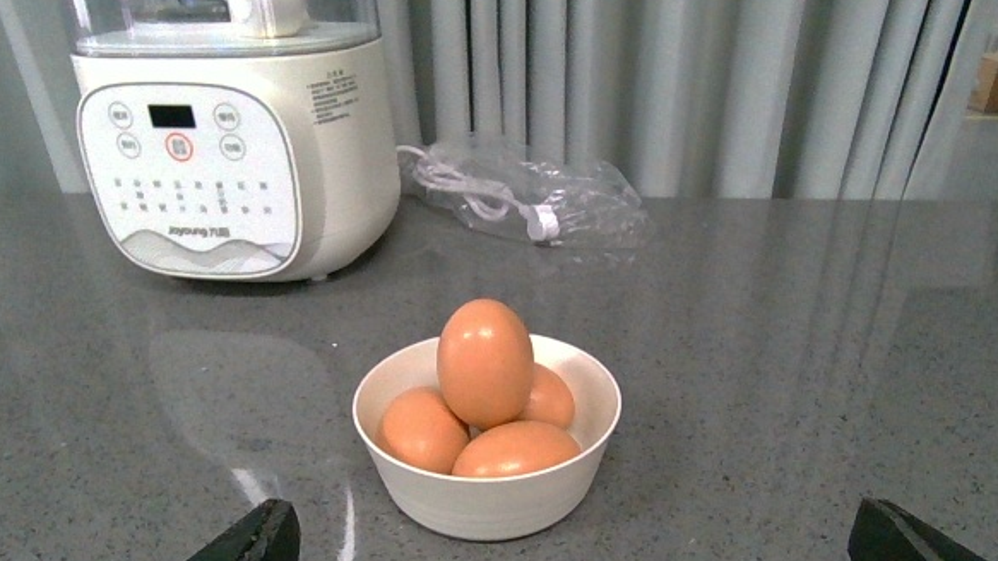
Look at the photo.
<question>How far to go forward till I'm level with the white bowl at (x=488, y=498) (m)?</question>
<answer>0.127 metres ahead.</answer>
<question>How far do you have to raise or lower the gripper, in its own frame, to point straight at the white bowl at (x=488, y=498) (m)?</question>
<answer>You'd move 0.106 metres down.</answer>
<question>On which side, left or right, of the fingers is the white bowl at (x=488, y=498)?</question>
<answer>Should be left.</answer>
